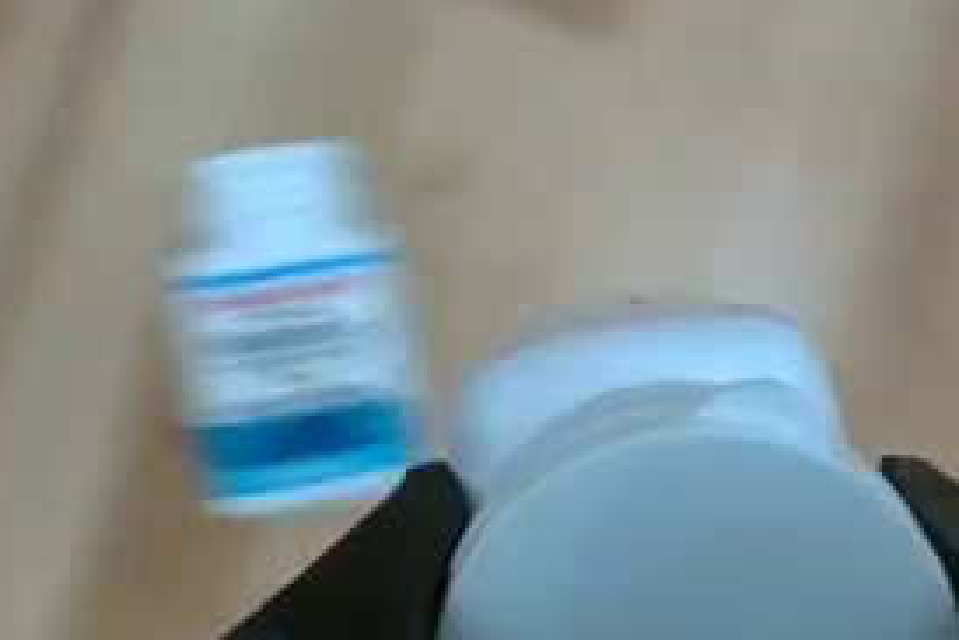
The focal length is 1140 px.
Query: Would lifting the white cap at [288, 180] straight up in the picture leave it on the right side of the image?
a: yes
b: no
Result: b
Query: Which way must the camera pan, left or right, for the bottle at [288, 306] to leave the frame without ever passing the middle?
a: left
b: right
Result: b
